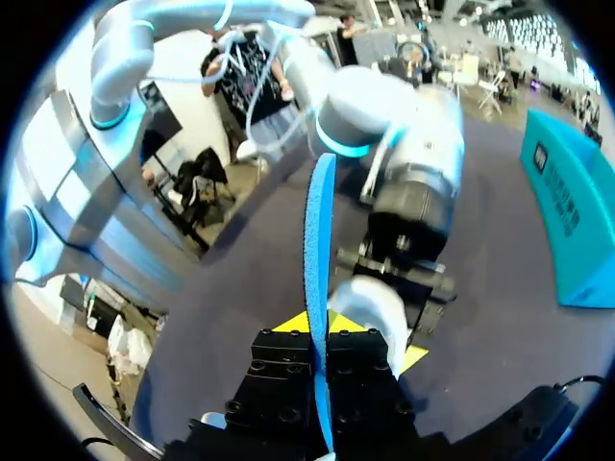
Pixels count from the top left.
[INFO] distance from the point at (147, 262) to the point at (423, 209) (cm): 70.2
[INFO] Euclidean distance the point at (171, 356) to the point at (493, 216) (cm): 60.8
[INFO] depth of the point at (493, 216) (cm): 23.7
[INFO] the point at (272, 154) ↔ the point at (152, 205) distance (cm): 85.4
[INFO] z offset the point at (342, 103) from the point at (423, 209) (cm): 8.2
